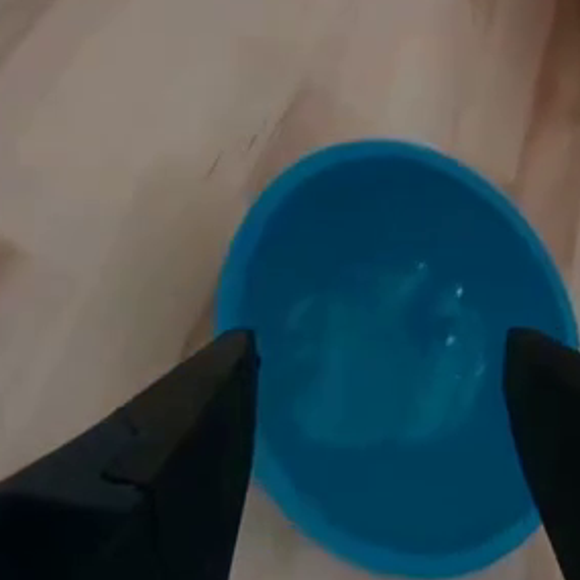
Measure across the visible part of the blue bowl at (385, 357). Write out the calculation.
Real size ≈ 15.5 cm
Opposite edges: (344, 561), (434, 151)
Size in pixels = √((434 − 344)² + (561 − 151)²) = 420 px
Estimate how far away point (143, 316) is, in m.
0.257
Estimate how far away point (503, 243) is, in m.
0.281
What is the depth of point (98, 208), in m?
0.262
